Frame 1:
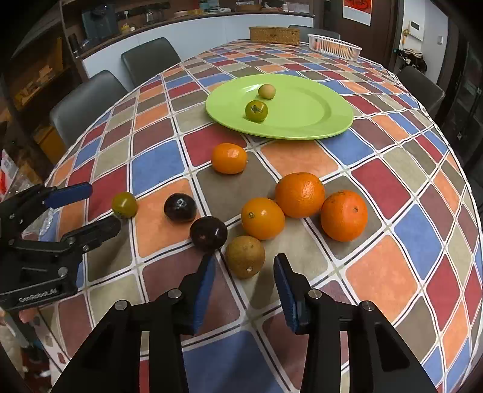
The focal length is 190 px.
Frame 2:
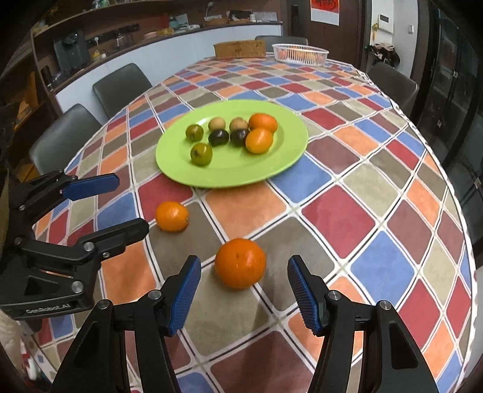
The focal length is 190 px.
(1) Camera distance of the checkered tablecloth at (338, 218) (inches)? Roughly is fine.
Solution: 7
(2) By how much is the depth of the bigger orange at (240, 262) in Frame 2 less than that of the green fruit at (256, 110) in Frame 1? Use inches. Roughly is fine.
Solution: 3
